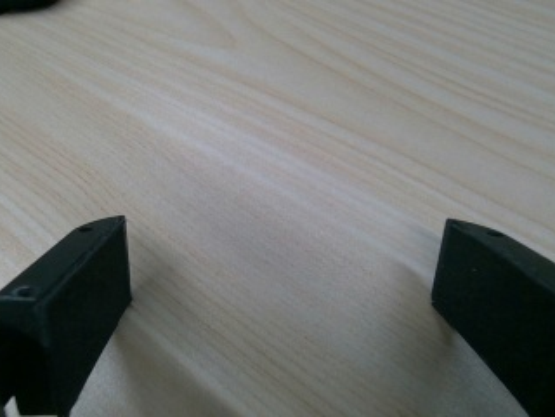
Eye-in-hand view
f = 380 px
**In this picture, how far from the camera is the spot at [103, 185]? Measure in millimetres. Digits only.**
114

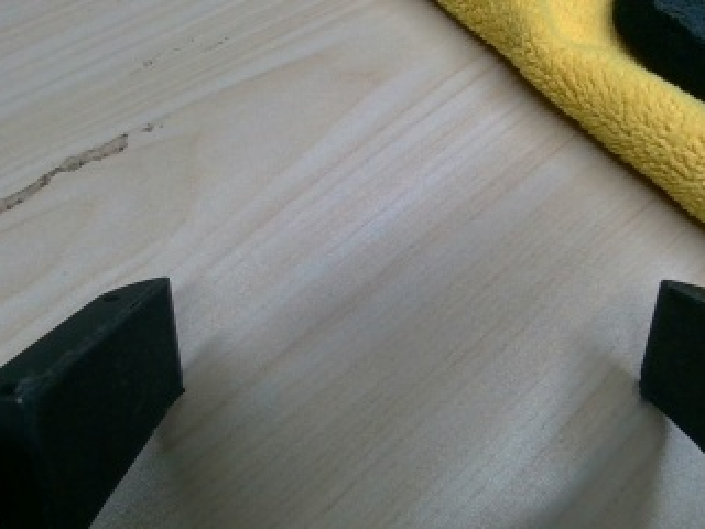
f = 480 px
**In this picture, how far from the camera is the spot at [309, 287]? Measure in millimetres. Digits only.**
108

